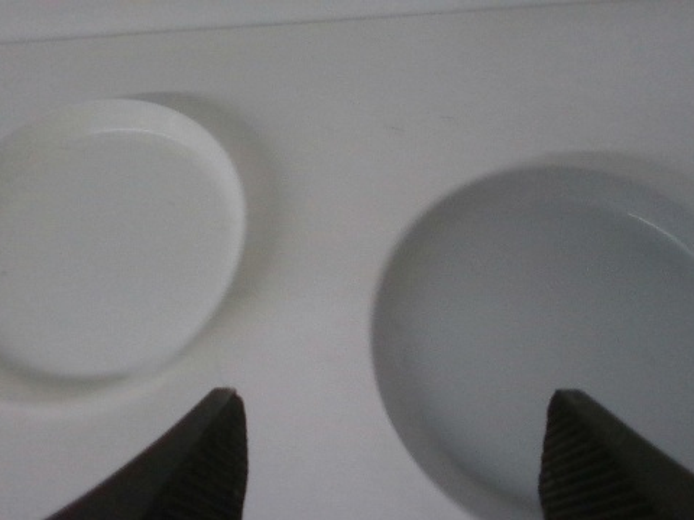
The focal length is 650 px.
Tell me how far into the scene the spot at (616, 139) sits, measured from the camera.
1: 37 centimetres
2: 10 centimetres
3: 5 centimetres
4: 19 centimetres
-> 1
What is the depth value of the spot at (184, 91)?
1: 42 centimetres
2: 86 centimetres
-> 1
Which sits closer to the camera, the spot at (49, 487) or the spot at (353, 114), in this frame?
1: the spot at (49, 487)
2: the spot at (353, 114)
-> 1
What's the z-distance of the spot at (313, 236) from the camera?
1: 37 centimetres
2: 59 centimetres
-> 1
Tell me the distance from the viewpoint to the spot at (547, 149).
1: 37 centimetres
2: 22 centimetres
3: 63 centimetres
4: 106 centimetres
-> 1
Using depth, how far is the spot at (313, 236) from the spot at (616, 139)?
1: 39 centimetres
2: 18 centimetres
-> 2
